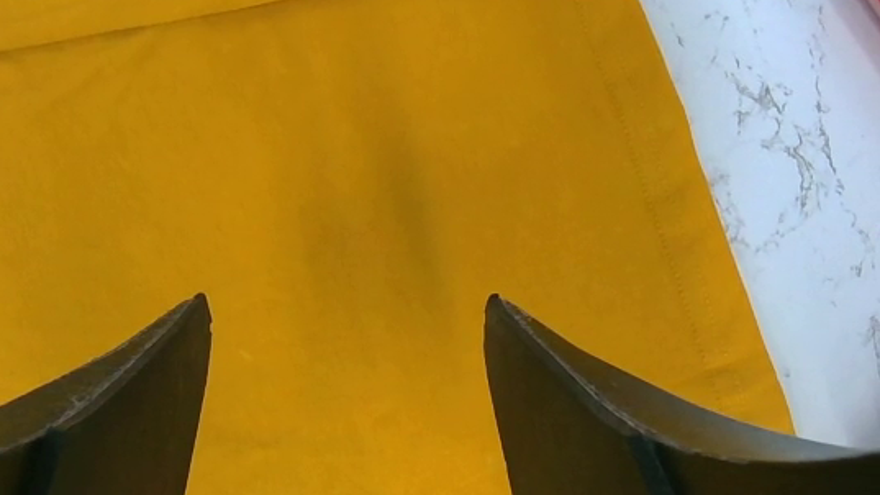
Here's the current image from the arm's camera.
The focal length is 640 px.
**Question:** Find the left/right offset of the cloth seen at x=336, y=84 relative to the tips of the gripper.
**Answer:** To be in line with the cloth seen at x=336, y=84, the fingertips should slide 0.3 centimeters to the left.

**Question:** Along the approach direction, how far must the gripper still advance to reach the cloth seen at x=336, y=84?
**Answer:** Along where the gripper points, the separation between its tips and the cloth seen at x=336, y=84 is 10.0 centimeters.

